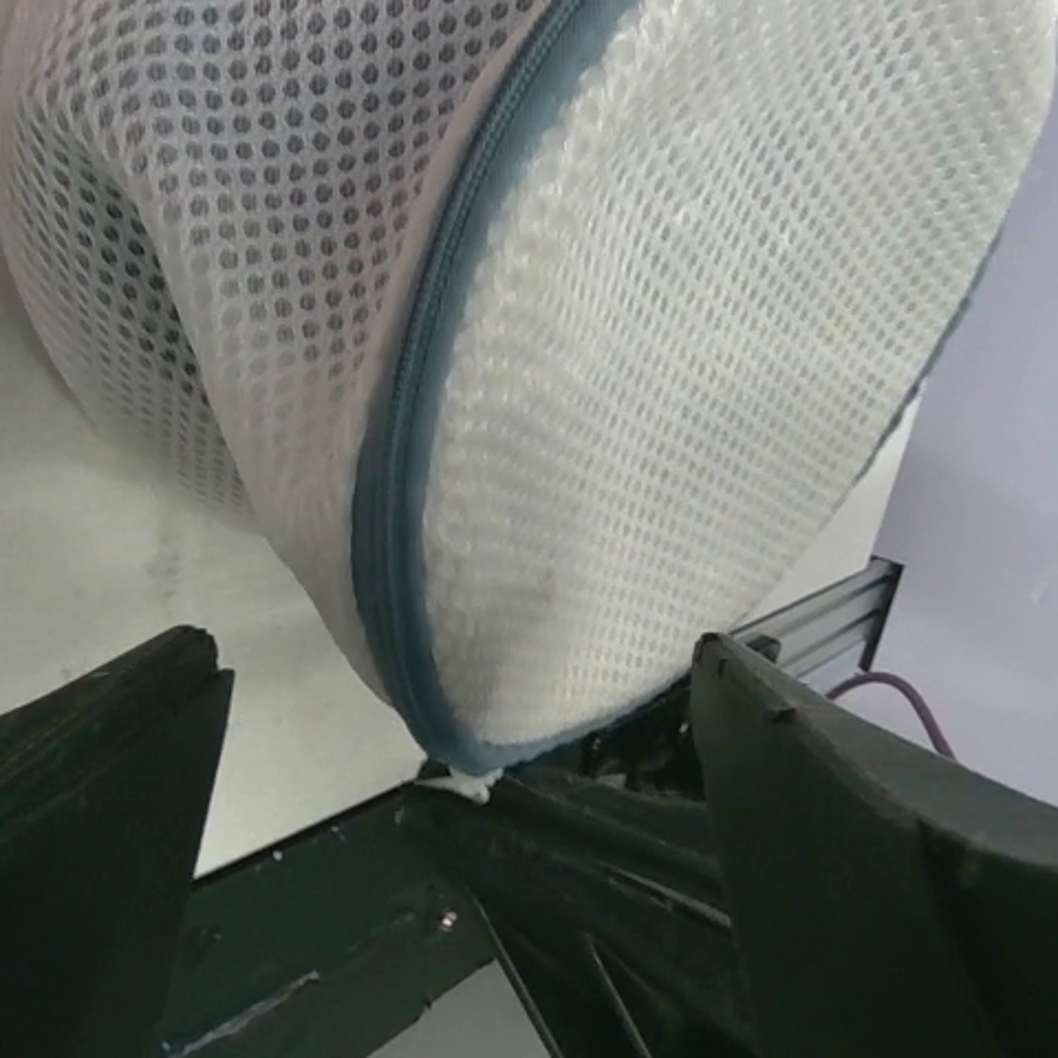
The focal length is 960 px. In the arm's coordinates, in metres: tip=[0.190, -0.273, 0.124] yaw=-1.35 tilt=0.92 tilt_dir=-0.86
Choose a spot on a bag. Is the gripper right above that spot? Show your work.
Bag: at (499, 270)
Spot straight below the gripper: (451, 649)
Error right in the picture ≈ -0.002 m
Error up in the picture ≈ 0.061 m
Picture right, in the arm's axes = (cos(yaw), sin(yaw)) = (cos(-1.35), sin(-1.35)) = (0.219, -0.976)
Picture up, in the arm's axes = (-sin(yaw), cos(yaw)) = (0.976, 0.219)
Move = error right × picture right + error up × picture up = -0.002 × (0.219, -0.976) + 0.061 × (0.976, 0.219) = (0.059, 0.015) m
Goal = tip + move = (0.190, -0.273) + (0.059, 0.015) = (0.249, -0.258) m
Length of the move = √(0.059² + 0.015²) = 0.061 m
Lined up (within 0.02 m)? 0.061 ≥ 0.02, so no
